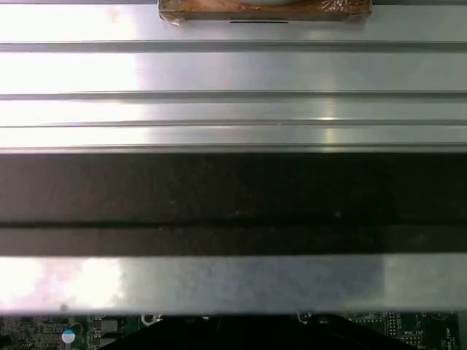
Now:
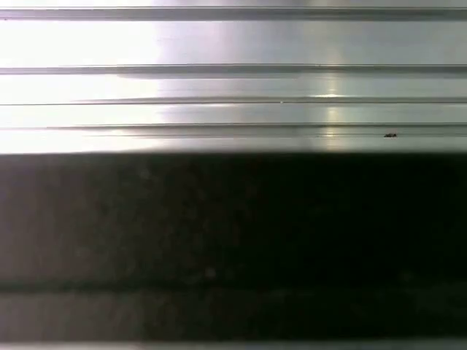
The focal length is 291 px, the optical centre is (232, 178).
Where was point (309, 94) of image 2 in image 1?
[306, 117]
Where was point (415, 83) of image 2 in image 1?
[404, 106]
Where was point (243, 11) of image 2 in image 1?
[239, 41]
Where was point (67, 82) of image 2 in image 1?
[70, 107]
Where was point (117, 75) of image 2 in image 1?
[118, 100]
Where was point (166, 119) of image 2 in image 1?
[165, 143]
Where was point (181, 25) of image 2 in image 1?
[180, 54]
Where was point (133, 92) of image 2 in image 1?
[133, 117]
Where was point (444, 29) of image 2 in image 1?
[427, 57]
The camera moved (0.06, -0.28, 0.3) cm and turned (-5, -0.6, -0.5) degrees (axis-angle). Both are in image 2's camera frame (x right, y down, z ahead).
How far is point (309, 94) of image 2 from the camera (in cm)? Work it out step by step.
Same point in image 1: (306, 117)
Lens distortion: small
With the camera's turn undone = (306, 117) rotated by (5, 0.6, 0.5) degrees = (312, 90)
Parallax in y = 90 − 94 = -4 px, too small to triangulate
Estimated depth ≈ 19.7 cm
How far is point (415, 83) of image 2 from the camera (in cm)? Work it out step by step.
Same point in image 1: (404, 106)
Lens distortion: small
With the camera's turn undone = (404, 106) rotated by (5, 0.6, 0.5) degrees = (413, 79)
Parallax in y = 79 − 83 = -4 px, too small to triangulate
Estimated depth ≈ 19.6 cm
